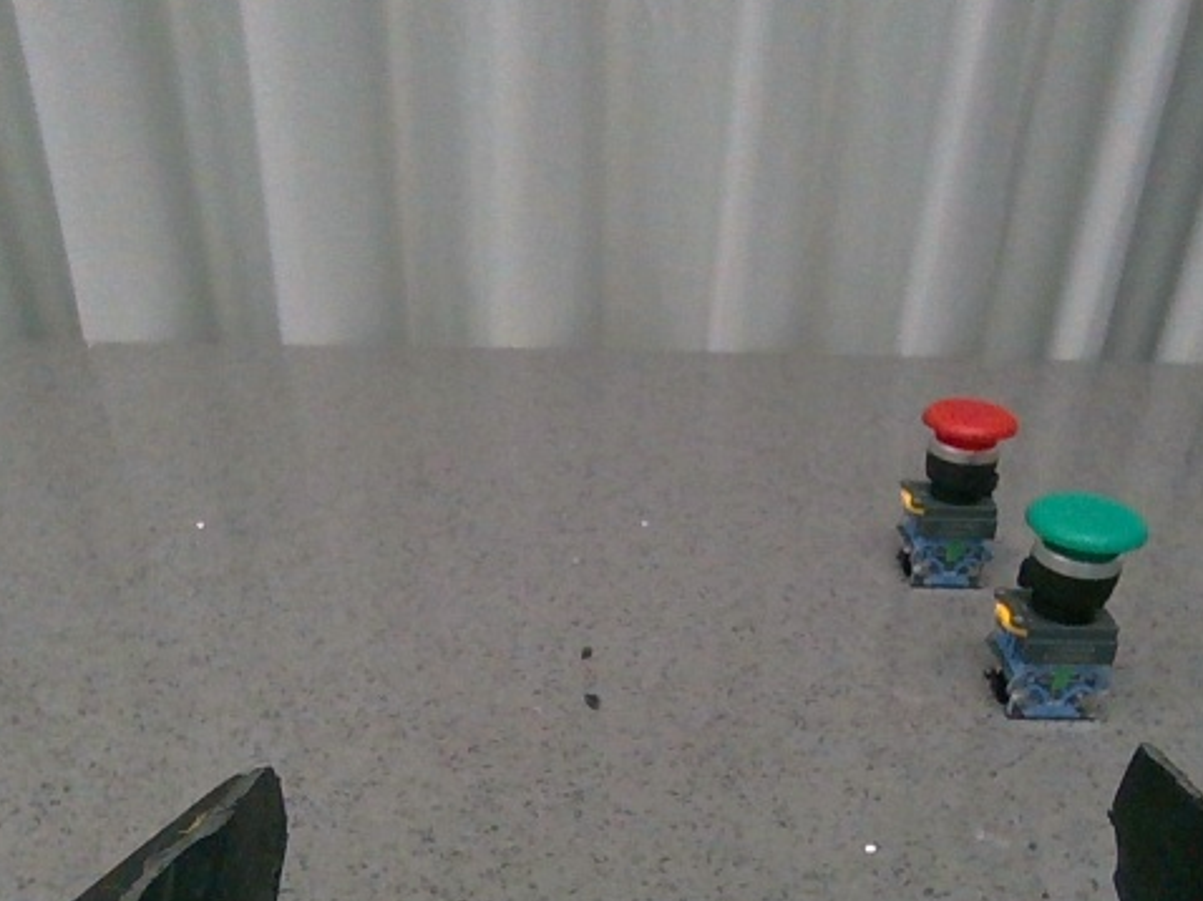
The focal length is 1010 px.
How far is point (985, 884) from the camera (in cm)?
28.8
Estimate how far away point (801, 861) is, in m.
0.297
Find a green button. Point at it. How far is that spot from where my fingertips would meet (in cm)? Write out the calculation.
Where the fingertips would meet: at (678, 792), depth ≈ 10.2 cm
Green button: at (1085, 527), depth ≈ 32.5 cm
Forward = object depth − fingertip depth = 32.5 − 10.2 = 22.3 cm
Right of the fingertips ≈ 15.2 cm
Down from the fingertips ≈ -3.9 cm
Straight-line distance = √(forward² + right² + down²) = √(22.3² + 15.2² + (-3.9)²) = 27.3 cm
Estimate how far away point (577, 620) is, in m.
0.414
